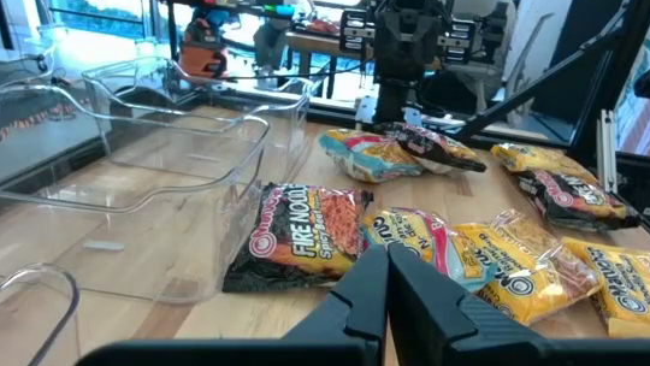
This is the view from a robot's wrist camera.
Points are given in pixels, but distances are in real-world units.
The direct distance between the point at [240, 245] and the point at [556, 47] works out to 3669 mm.
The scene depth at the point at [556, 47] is 3171 mm.
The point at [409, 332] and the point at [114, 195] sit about 450 mm from each other.
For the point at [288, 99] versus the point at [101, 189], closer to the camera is the point at [101, 189].
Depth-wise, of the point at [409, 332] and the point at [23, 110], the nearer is the point at [409, 332].
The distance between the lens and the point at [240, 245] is 357 mm.
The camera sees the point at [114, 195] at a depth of 450 mm.
